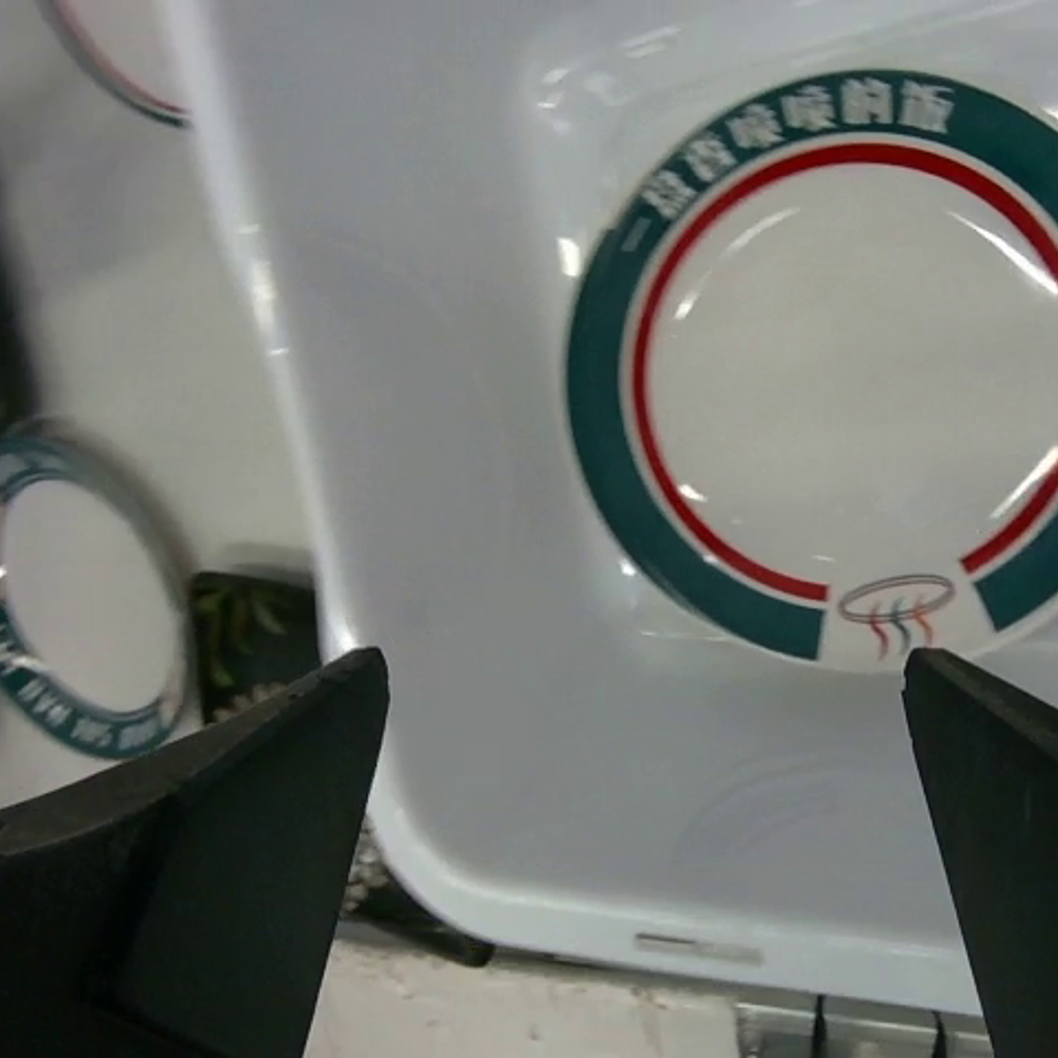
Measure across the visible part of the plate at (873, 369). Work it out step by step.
Physical size ~ 20.2 cm
Edges: (709, 619), (1044, 117)
Apparent size = sqrt((1044 - 709)**2 + (619 - 117)**2) = 604 px
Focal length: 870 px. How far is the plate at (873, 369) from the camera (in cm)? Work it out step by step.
Depth = focal length * physical size / apparent size = 870 * 20.2 / 604 = 29.1 cm
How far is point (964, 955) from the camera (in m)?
0.216
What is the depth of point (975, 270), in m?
0.290
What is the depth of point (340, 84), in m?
0.253
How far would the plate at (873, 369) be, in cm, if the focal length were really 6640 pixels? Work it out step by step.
Depth = focal length * physical size / apparent size = 6640 * 20.2 / 604 = 222.1 cm
